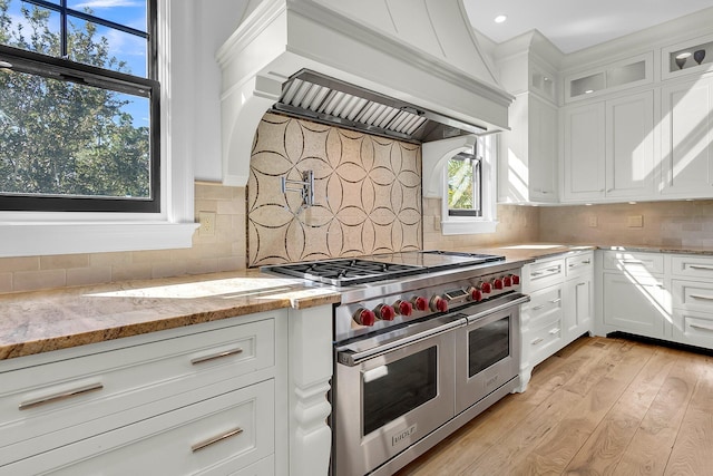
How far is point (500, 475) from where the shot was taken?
65.4 inches

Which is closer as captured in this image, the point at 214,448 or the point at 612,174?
the point at 214,448

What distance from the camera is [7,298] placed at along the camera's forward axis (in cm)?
124

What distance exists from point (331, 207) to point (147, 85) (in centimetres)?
108

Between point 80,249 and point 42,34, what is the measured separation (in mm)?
823

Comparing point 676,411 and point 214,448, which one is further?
point 676,411

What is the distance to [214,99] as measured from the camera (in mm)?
1794

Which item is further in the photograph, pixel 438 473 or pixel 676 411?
pixel 676 411

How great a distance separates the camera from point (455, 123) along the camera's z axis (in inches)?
88.0

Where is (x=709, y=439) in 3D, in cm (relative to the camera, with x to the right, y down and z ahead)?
(175, 100, 190)

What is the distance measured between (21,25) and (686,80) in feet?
14.4

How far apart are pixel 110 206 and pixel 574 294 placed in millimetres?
3344

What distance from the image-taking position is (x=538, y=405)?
7.46ft

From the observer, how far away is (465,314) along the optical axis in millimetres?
1900

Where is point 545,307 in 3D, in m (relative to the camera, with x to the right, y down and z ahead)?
(1.37, 0.50, 2.78)

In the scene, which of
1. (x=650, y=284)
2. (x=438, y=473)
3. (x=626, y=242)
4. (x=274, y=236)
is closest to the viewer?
(x=438, y=473)

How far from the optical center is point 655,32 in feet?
10.7

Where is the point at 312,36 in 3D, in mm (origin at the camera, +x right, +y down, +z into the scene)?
(-161, -736, 1396)

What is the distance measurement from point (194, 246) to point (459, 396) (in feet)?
4.82

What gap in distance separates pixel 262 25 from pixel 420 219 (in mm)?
1777

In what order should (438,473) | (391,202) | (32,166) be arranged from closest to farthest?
(32,166) → (438,473) → (391,202)

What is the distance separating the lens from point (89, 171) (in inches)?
60.9

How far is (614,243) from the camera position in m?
3.95
